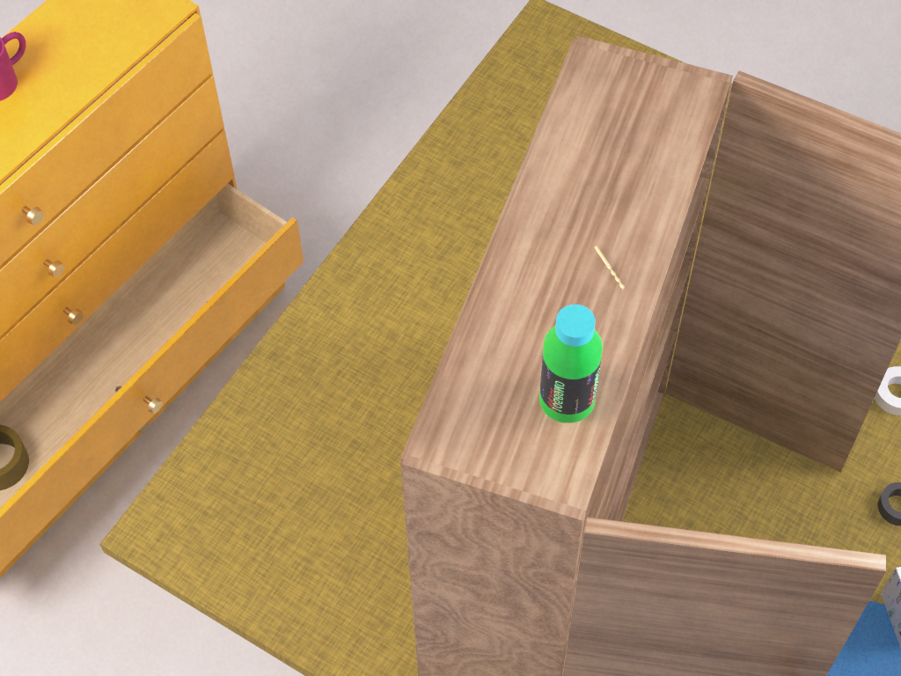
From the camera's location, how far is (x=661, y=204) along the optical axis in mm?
1424

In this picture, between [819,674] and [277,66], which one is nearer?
[819,674]

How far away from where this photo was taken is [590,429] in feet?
4.287

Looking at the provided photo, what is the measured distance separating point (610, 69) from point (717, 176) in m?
0.191

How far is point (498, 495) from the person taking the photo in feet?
4.192

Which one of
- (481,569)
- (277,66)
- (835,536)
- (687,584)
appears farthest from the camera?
(277,66)

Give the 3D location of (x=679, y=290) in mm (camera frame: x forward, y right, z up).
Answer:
(1734, 251, 52)

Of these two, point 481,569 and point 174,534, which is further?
point 174,534

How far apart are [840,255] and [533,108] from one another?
2.430 ft

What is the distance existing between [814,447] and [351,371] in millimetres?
590

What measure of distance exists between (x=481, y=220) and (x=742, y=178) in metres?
0.614

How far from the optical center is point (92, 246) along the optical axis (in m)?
2.550

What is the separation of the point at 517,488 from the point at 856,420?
27.87 inches

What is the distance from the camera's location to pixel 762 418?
1949 millimetres

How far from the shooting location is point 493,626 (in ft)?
5.012

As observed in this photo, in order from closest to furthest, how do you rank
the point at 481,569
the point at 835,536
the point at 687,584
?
the point at 687,584 → the point at 481,569 → the point at 835,536

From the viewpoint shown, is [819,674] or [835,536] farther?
[835,536]

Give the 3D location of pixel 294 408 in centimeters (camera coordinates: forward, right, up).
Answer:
(201.6, -19.9, -9.0)

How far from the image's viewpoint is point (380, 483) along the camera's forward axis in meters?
1.960

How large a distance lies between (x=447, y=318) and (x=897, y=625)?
0.680 meters

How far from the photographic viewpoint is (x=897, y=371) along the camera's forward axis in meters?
2.013

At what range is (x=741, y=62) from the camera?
3.305 m

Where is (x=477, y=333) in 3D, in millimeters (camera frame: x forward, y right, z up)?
(1356, 23, 4)
